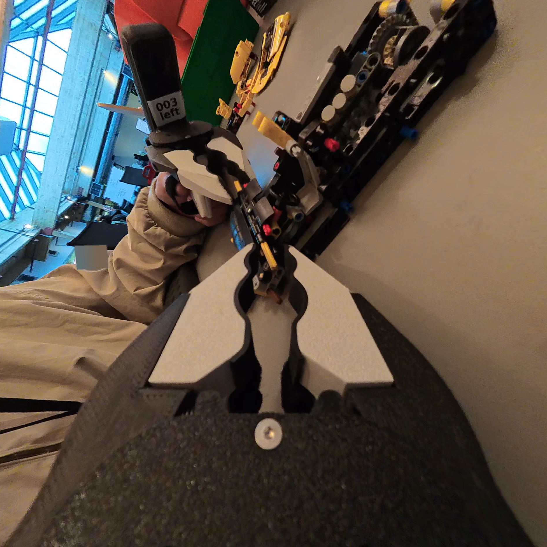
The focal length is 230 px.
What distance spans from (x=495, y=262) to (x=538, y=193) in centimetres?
2.7

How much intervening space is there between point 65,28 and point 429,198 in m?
7.599

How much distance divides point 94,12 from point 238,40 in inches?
275.93

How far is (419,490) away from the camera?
0.042m

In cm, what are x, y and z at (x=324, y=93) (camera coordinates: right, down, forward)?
(3.0, -10.6, 13.7)

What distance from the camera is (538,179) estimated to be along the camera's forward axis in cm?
8.3

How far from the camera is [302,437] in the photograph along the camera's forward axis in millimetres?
49

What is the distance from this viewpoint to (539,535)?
0.064 metres

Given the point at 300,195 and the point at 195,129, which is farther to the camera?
the point at 195,129

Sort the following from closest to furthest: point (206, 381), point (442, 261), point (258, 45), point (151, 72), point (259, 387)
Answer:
1. point (206, 381)
2. point (442, 261)
3. point (259, 387)
4. point (151, 72)
5. point (258, 45)

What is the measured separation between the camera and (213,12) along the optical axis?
0.450 m

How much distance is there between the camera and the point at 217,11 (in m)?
0.451

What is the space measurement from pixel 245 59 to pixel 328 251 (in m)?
0.484

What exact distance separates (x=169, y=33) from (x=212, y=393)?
0.303m

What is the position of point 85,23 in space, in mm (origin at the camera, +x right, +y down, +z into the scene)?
(-3656, -4876, 4543)

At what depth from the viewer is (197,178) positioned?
210mm

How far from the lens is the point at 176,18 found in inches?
23.09

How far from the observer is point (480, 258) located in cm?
9.0

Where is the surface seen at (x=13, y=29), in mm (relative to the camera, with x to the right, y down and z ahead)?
(-4399, -4132, 3949)

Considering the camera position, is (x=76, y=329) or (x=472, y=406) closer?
(x=472, y=406)

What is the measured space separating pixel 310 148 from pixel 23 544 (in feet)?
0.537

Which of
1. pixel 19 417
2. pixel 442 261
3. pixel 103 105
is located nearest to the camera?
pixel 442 261

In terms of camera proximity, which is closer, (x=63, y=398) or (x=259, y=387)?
(x=259, y=387)
